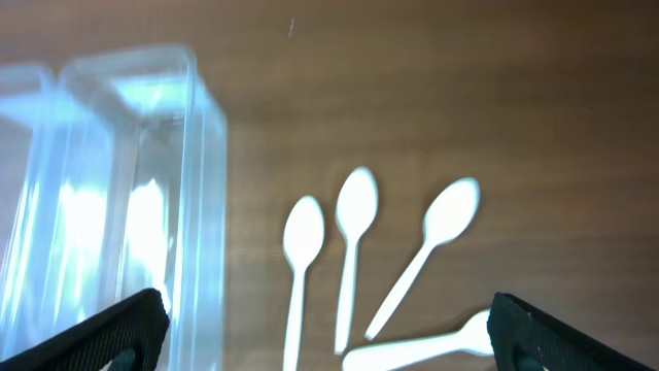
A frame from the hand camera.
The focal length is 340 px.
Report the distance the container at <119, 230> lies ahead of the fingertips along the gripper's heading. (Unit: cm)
Roughly 23.2 centimetres
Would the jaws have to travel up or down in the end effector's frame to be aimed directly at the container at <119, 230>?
Down
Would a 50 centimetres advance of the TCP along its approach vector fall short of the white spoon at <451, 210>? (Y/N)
N
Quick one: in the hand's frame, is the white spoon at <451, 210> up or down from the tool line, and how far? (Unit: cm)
8.6 centimetres down
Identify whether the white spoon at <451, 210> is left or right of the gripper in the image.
Right
